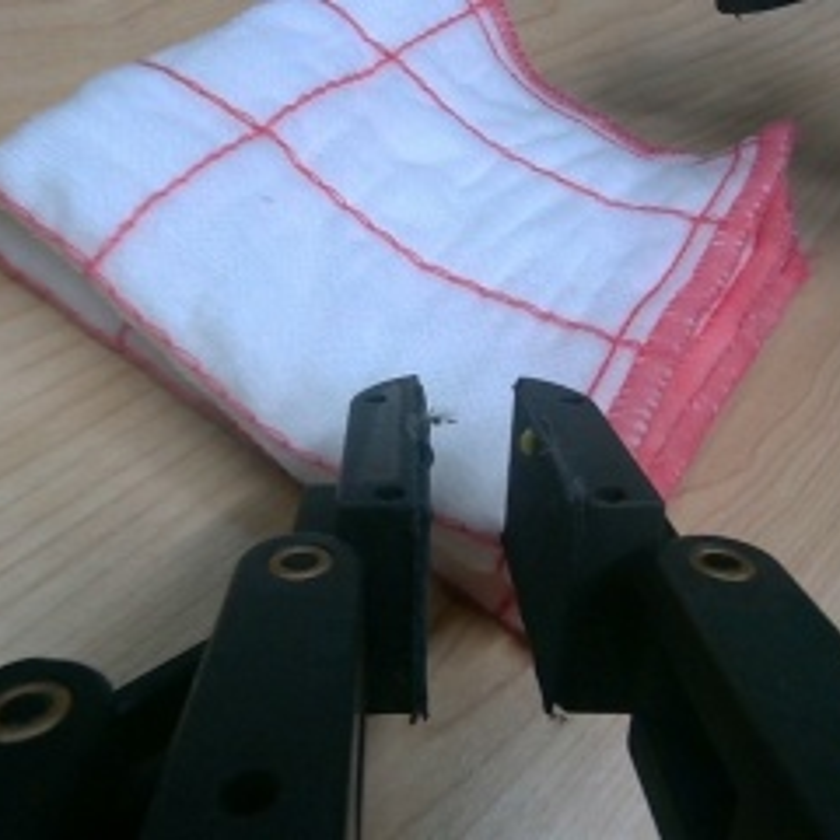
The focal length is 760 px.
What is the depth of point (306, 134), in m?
0.151
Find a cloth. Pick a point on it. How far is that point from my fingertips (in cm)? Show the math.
Where the fingertips would meet: at (460, 471), depth ≈ 11.4 cm
Cloth: at (316, 204), depth ≈ 14.3 cm
Ahead = object depth − fingertip depth = 14.3 − 11.4 = 2.9 cm
Right of the fingertips ≈ -2.4 cm
Down from the fingertips ≈ -4.8 cm
Straight-line distance = √(ahead² + right² + down²) = √(2.9² + (-2.4)² + (-4.8)²) = 6.1 cm
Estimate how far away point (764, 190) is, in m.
0.163
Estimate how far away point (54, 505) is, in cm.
12.1
